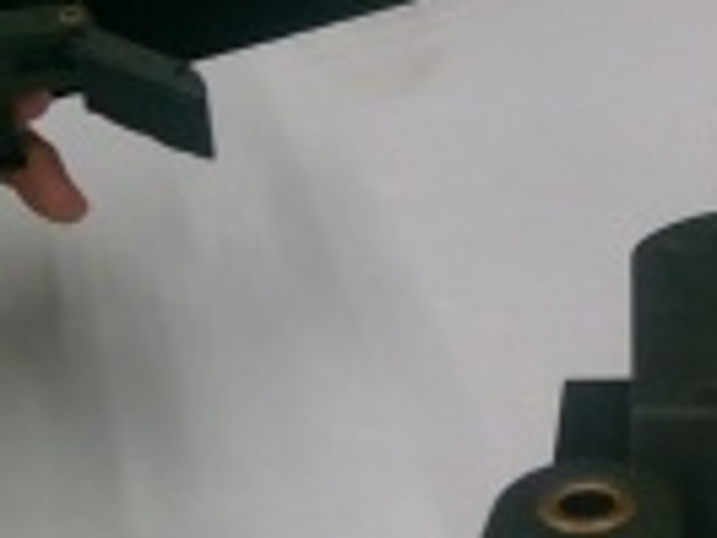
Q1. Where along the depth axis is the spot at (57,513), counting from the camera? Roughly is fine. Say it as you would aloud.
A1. Thirty-six centimetres

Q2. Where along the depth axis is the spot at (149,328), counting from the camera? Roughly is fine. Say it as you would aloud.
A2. Forty centimetres

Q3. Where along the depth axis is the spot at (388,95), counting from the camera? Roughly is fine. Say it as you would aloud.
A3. Forty-five centimetres

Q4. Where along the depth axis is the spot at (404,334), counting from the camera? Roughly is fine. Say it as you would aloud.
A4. Thirty-seven centimetres

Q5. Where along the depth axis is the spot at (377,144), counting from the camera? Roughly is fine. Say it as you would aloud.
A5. Forty-three centimetres

